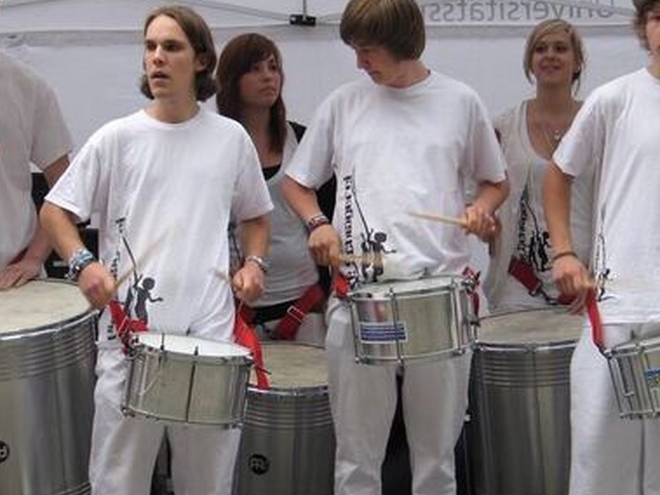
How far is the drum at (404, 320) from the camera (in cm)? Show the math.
Edges: (351, 326), (476, 313)
Physical size ≈ 32.6 cm
Size in the image = sqrt((476 - 351)^2 + (326 - 313)^2) = 126 px
Focal length ≈ 1600 px
Depth = focal length * physical size / size in the image = 1600 * 32.6 / 126 = 414.0 cm
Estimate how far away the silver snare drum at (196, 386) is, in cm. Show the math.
Edges: (127, 369), (249, 385)
Physical size ≈ 29.8 cm
Size in the image = sqrt((249 - 127)^2 + (385 - 369)^2) = 123 px
Depth = focal length * physical size / size in the image = 1600 * 29.8 / 123 = 387.6 cm
